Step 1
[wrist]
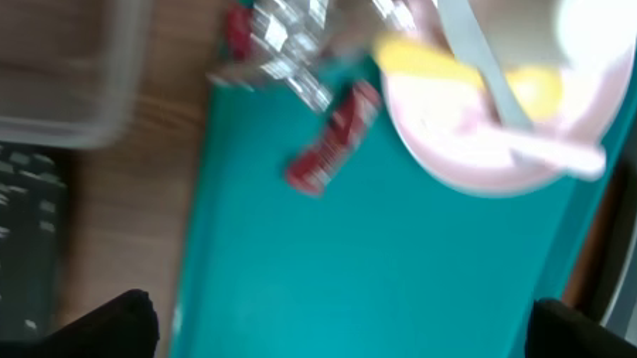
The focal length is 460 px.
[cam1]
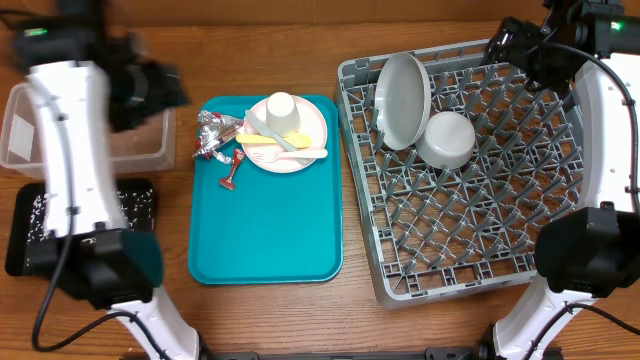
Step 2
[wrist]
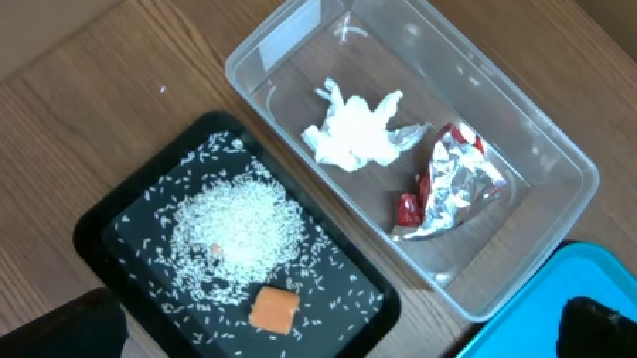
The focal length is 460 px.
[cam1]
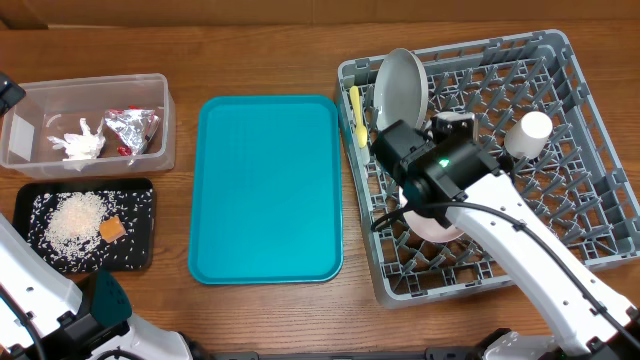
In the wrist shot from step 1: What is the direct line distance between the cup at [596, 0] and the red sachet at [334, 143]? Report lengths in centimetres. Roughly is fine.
That's roughly 17 centimeters.

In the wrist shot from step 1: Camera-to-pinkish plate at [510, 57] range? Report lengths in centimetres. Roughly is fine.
Around 28 centimeters.

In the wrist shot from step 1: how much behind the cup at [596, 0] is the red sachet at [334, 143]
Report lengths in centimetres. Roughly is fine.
Depth difference is 8 centimeters.

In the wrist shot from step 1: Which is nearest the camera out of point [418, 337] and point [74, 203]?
Pretty sure it's point [74, 203].

